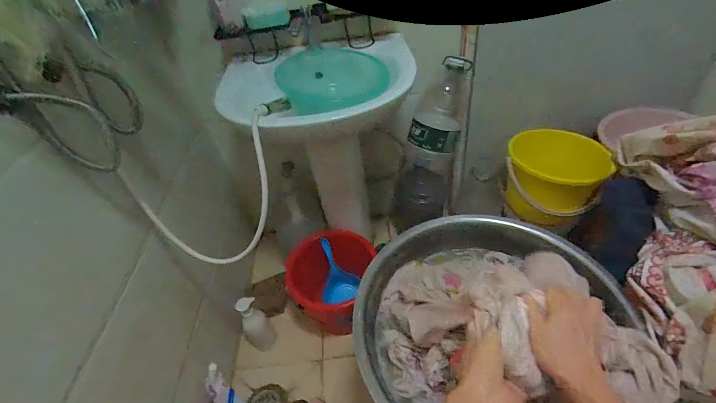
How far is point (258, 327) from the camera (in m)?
1.017
